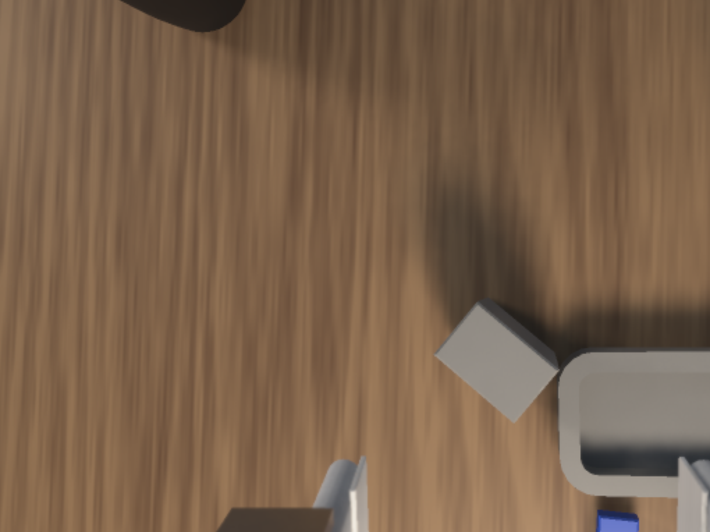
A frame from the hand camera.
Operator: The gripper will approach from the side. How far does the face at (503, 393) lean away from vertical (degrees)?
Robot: 90
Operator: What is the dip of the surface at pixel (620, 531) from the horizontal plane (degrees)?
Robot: 0
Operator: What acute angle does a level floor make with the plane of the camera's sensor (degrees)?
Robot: 13
